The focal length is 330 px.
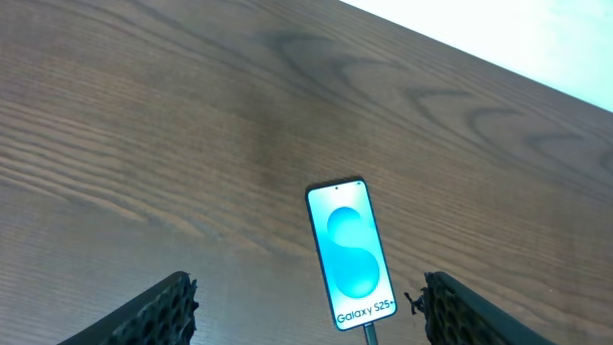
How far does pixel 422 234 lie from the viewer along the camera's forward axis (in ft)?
1.31

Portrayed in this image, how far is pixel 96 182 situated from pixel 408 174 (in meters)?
0.35

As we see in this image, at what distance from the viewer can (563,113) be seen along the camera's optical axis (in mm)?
500

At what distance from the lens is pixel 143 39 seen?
1.224 feet

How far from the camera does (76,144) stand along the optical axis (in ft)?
1.09

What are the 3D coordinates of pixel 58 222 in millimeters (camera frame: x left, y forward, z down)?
(240, 313, 48)

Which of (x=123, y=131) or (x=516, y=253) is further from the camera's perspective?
(x=516, y=253)

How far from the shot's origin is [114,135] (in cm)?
34.2

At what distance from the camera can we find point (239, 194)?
359mm

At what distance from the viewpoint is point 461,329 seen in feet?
0.24

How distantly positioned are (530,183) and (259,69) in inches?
15.86

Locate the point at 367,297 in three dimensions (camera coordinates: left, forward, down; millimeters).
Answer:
(-68, 358, 138)

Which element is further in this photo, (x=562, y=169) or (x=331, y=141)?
(x=562, y=169)

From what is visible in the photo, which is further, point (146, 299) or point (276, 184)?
point (276, 184)

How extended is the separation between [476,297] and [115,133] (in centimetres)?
36.8

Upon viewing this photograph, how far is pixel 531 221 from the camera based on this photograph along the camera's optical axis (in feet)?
1.45

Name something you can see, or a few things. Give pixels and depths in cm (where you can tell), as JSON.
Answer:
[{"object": "black connector", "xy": [370, 341]}, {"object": "phone", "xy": [351, 254], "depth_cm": 36.4}]

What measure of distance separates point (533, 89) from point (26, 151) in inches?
25.93
